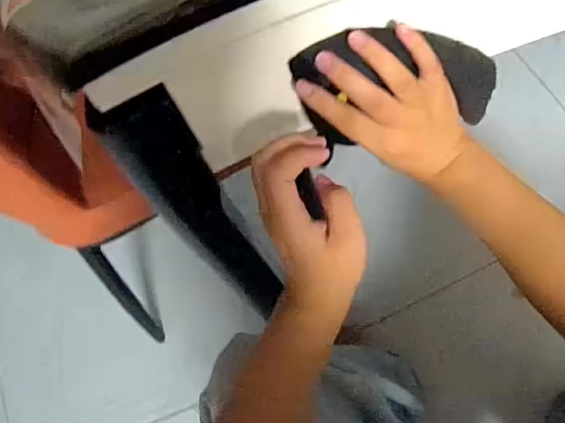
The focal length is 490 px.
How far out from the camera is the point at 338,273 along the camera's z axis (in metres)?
0.328

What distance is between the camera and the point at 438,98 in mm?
339

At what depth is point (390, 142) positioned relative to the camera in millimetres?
342

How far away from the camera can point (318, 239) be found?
1.038 feet

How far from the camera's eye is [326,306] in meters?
0.341

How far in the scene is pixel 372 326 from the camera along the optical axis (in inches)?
35.28

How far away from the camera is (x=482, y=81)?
0.345 metres

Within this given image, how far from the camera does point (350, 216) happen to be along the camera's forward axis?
320 millimetres
